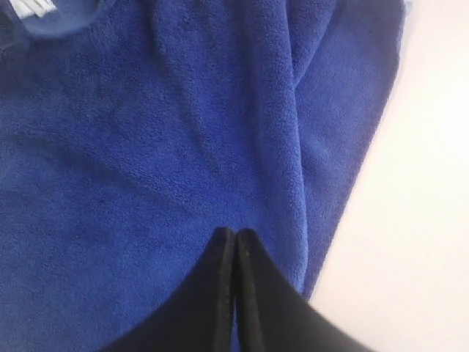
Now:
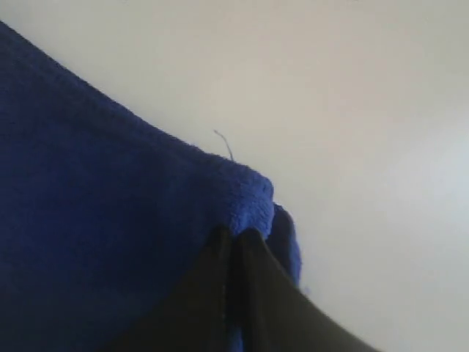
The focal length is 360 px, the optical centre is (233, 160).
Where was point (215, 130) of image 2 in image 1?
out of view
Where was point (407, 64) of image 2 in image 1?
out of view
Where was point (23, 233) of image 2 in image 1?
[247, 12]
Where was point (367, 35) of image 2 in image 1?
out of view
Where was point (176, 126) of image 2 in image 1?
out of view
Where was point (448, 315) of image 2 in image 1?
out of view
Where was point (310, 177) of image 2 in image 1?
out of view
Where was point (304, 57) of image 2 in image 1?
out of view
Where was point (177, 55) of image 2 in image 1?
out of view
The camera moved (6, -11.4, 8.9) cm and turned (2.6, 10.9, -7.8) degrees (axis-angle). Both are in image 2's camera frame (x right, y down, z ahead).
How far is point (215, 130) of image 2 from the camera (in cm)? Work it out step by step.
Same point in image 1: out of view, so can't triangulate
Depth by eye ~ 17.5 cm
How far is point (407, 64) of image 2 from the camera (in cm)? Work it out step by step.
Same point in image 1: out of view, so can't triangulate
Depth by eye ~ 19.8 cm
